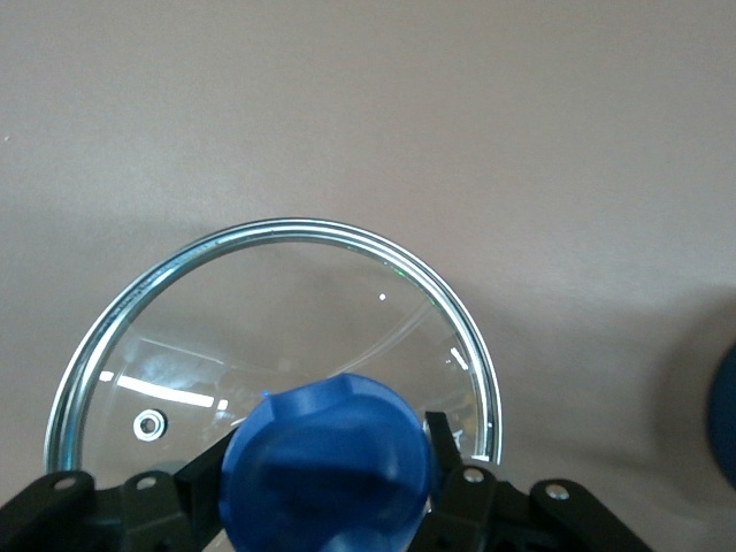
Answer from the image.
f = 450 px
Q1. Estimate how far the spot at (359, 369) lies from the spot at (268, 383) in the physical scene. (in mm) Digits only.
A1. 64

Q2. Does the gap between the lens and the spot at (76, 119) exceed 400 mm?
A2. no

Q3. Which is nearer to us in this shot, the spot at (359, 369) or the spot at (230, 250)?
A3. spot at (230, 250)

Q4. If I'm looking through this camera, how far away is the spot at (130, 242)? (in mm) Digits only.
A4. 300

Q5. From this vantage point, how far off is the spot at (596, 323)? (in mm) Digits only.
A5. 320

